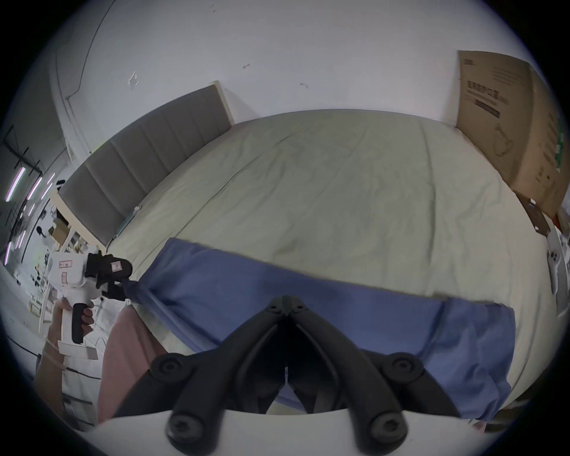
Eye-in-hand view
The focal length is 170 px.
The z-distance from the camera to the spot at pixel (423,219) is 21.7 cm.
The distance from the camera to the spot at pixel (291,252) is 24.0 cm.
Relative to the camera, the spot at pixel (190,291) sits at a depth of 22.4 cm.
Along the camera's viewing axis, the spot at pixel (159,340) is 17.4 cm out.
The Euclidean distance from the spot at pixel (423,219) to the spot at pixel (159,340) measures 46.5 cm.
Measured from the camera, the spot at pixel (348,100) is 71.9 cm away.
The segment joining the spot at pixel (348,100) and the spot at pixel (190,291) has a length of 107.4 cm.
